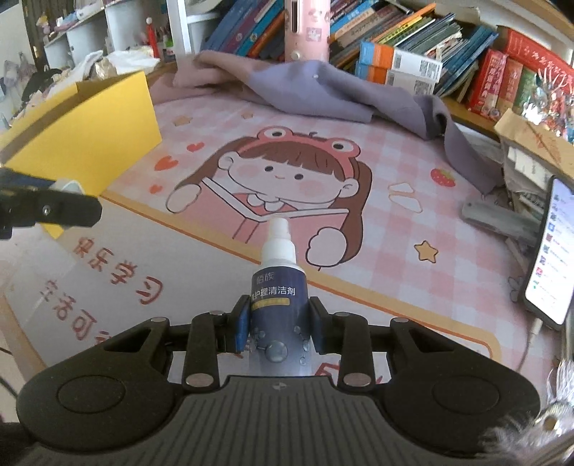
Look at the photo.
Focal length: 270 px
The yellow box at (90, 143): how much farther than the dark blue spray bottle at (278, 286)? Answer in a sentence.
From the camera, the yellow box at (90, 143) is more distant than the dark blue spray bottle at (278, 286) by 12 centimetres.
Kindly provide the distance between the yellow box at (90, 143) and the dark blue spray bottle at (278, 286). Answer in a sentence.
As the crow flies, the yellow box at (90, 143) to the dark blue spray bottle at (278, 286) is 29 centimetres.
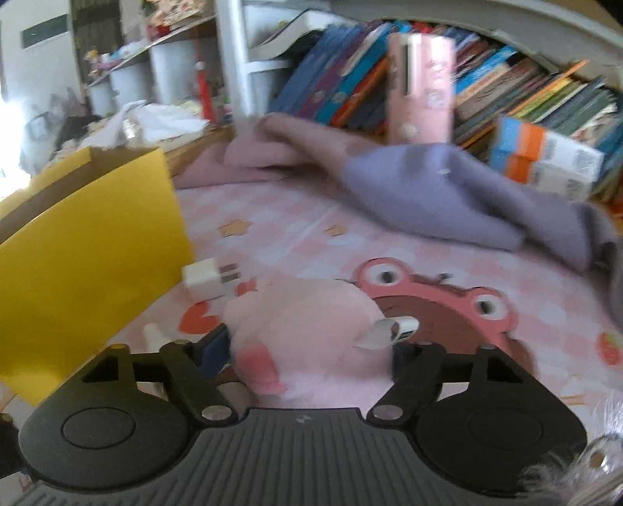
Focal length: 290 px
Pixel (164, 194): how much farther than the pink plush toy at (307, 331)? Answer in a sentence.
From the camera, pixel (164, 194) is more distant than the pink plush toy at (307, 331) by 11 centimetres.
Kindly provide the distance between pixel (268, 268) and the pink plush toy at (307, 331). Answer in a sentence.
As the crow flies, pixel (268, 268) to the pink plush toy at (307, 331) is 17 centimetres.
